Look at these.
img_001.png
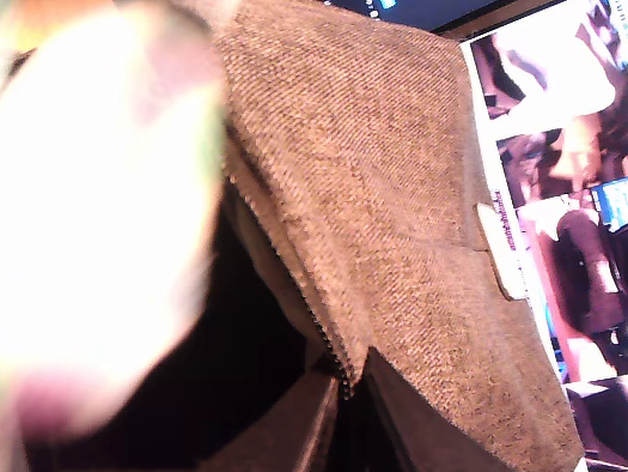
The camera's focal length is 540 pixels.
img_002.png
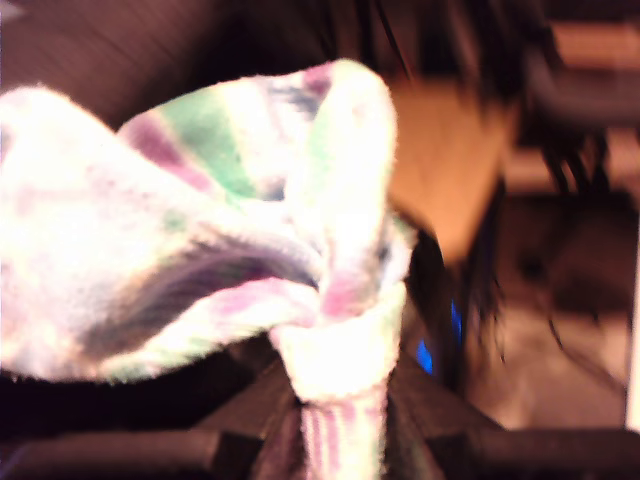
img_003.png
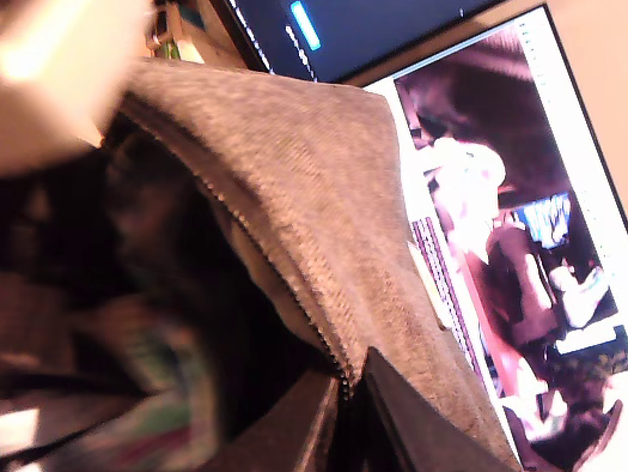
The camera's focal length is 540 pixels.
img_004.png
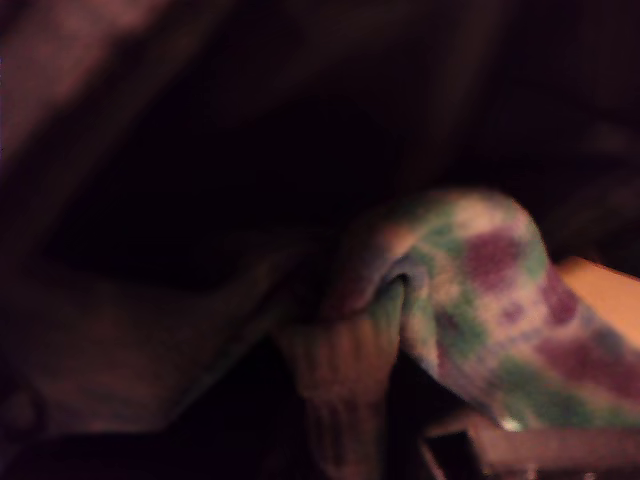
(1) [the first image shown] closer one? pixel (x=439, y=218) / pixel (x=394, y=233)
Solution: Pixel (x=394, y=233), it seems.
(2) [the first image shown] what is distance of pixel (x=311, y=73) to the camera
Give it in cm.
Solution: Estimated at 13.5 cm.
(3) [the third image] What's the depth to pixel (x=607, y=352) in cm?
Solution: It's about 50.8 cm away.
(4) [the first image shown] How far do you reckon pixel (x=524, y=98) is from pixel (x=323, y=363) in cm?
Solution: Close to 49.8 cm.
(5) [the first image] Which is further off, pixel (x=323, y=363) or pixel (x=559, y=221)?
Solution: I think pixel (x=559, y=221).
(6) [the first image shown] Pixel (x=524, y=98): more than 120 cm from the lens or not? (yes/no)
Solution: no
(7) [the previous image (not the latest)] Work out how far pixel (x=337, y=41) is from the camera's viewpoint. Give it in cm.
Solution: It's 58.2 cm away.
